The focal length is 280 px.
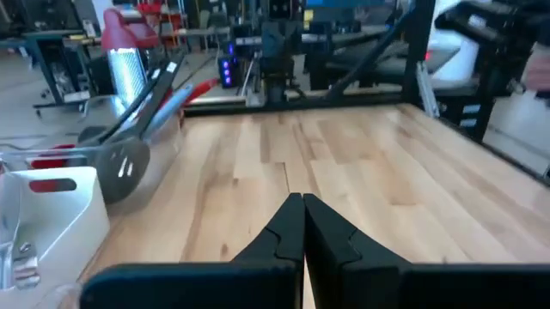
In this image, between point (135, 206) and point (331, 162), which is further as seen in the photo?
point (331, 162)

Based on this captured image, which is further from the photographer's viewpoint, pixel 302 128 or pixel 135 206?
pixel 302 128

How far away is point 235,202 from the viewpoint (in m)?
0.315

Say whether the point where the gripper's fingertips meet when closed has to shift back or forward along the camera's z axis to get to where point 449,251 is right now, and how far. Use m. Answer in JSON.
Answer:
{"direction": "forward", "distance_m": 0.151}

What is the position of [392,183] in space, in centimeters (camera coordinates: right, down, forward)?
(14.3, 3.3, 34.5)

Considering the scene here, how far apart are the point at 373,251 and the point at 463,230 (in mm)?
282

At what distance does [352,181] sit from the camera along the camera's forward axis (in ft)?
1.143

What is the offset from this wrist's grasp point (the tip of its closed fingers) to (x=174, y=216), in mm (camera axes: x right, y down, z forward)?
(-120, 45, 186)

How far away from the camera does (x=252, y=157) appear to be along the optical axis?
15.41 inches

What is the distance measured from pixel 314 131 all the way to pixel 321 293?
39.1cm

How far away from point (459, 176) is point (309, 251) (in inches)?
13.87

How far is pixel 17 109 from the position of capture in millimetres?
2427

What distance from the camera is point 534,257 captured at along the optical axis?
0.255m

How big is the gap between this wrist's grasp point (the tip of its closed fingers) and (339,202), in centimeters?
21.8

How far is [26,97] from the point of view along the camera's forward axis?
8.717 ft

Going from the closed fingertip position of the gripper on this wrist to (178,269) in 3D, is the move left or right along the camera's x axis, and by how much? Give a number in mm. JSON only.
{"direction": "left", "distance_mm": 23}

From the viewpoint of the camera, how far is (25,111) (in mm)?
2396

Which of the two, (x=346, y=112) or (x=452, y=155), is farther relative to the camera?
(x=346, y=112)

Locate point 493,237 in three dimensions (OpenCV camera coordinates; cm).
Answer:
(21.6, 8.0, 27.5)

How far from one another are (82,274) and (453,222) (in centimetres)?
35.9

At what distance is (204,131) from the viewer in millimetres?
454

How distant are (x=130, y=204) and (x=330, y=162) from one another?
253 millimetres

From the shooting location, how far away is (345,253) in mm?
62

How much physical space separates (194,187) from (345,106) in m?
0.348

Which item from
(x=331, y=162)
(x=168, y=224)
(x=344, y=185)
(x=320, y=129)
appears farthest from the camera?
(x=320, y=129)

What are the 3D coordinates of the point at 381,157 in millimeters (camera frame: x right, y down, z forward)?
(148, 1, 394)

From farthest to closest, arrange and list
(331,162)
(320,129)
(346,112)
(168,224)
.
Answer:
(346,112), (320,129), (331,162), (168,224)
